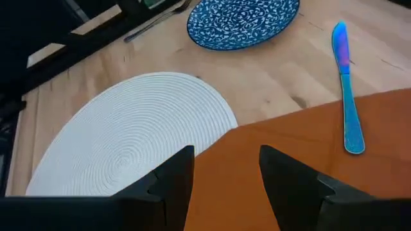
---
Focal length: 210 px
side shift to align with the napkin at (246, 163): 4 cm to the right.
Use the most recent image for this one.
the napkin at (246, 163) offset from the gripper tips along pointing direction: 12 cm.
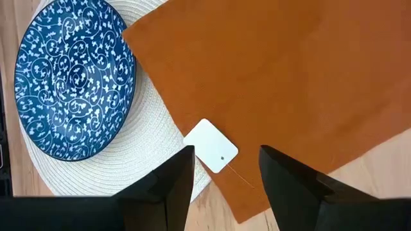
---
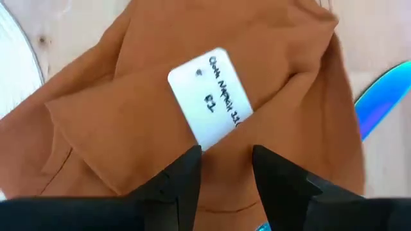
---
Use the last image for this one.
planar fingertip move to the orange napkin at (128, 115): 5 cm to the left and 1 cm up.
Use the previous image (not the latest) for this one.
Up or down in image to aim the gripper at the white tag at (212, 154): Down.
